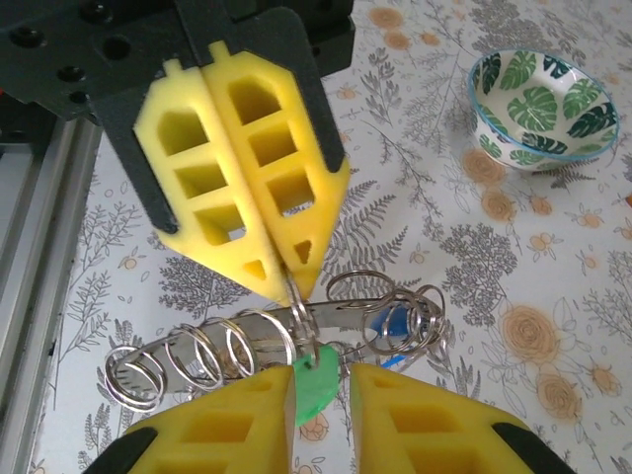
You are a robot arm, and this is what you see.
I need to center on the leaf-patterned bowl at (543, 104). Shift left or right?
Right
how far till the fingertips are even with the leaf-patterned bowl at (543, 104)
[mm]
296 mm
